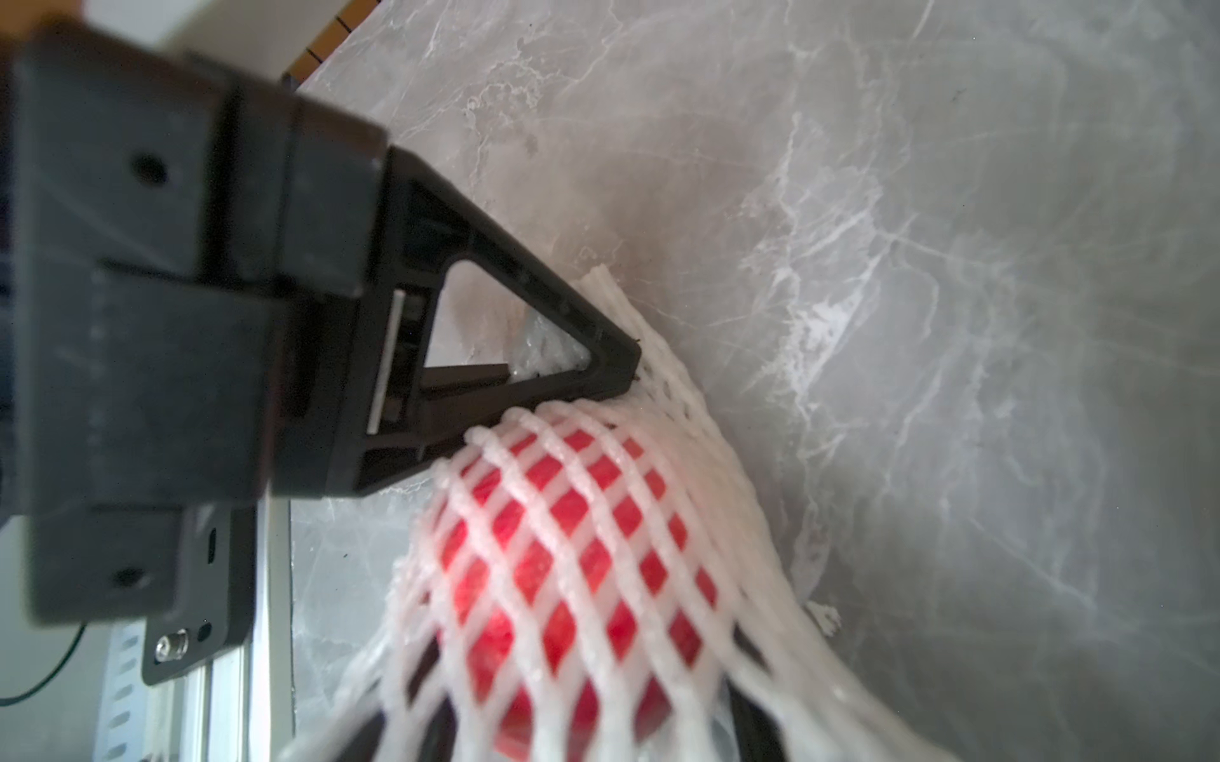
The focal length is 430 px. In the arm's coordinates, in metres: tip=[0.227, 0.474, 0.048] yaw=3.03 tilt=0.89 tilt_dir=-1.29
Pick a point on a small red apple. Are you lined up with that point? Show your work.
Small red apple: pixel (567, 521)
Where the gripper would land if it went straight down: (599, 615)
Error right in the image ~ 0.003 m
Error up in the image ~ 0.018 m
Image right, in the arm's axes = (cos(yaw), sin(yaw)) = (cos(3.03), sin(3.03)) = (-0.994, 0.111)
Image up, in the arm's axes = (-sin(yaw), cos(yaw)) = (-0.111, -0.994)
Move = error right * image right + error up * image up = 0.003 * (-0.994, 0.111) + 0.018 * (-0.111, -0.994) = (-0.005, -0.018) m
New position = tip + move = (0.227, 0.474) + (-0.005, -0.018) = (0.222, 0.456) m
Length of the move = sqrt((-0.005)**2 + (-0.018)**2) = 0.019 m
Lined up (within 0.02 m)? 0.019 < 0.02, so yes
